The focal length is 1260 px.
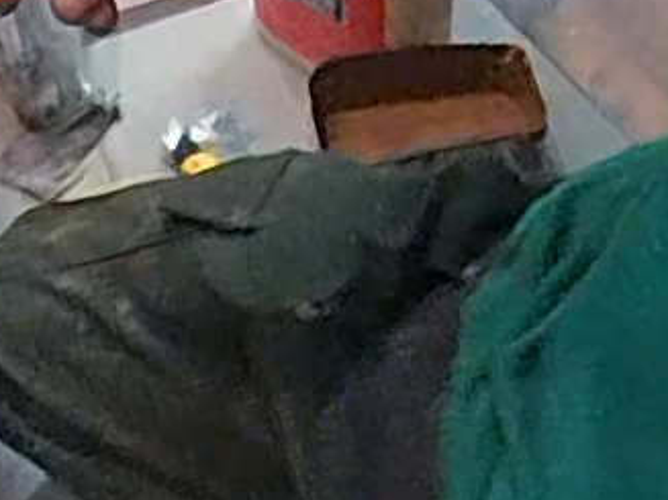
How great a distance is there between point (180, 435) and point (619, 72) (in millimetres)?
595

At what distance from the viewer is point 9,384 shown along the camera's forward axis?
0.71 m

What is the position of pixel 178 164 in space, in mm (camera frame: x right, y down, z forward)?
(-129, -71, 1037)

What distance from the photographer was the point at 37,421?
0.71 metres

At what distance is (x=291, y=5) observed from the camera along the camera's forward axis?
38.99 inches

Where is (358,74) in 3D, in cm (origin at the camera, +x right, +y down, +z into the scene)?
(2.0, -14.4, 102.4)

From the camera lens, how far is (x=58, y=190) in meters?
1.07

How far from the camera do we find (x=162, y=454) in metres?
0.67

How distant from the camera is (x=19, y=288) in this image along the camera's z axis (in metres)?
0.70

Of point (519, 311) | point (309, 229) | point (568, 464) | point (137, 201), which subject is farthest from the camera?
point (137, 201)

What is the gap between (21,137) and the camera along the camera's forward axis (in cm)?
106.3

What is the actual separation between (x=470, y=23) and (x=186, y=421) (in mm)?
659

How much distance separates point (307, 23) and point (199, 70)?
13.3 cm

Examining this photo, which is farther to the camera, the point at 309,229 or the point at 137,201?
the point at 137,201

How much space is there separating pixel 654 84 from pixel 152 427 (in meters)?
0.60

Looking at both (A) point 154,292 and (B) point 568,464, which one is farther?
(A) point 154,292

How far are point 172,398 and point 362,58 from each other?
453 mm

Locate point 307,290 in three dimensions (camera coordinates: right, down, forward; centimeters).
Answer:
(-1.3, 1.9, 60.2)

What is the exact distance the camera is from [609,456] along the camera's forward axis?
16.80 inches

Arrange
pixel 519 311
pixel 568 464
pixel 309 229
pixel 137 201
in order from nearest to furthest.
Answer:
1. pixel 568 464
2. pixel 519 311
3. pixel 309 229
4. pixel 137 201

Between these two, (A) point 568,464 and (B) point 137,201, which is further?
(B) point 137,201

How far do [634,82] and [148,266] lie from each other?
0.58 meters

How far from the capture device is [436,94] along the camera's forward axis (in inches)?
40.92
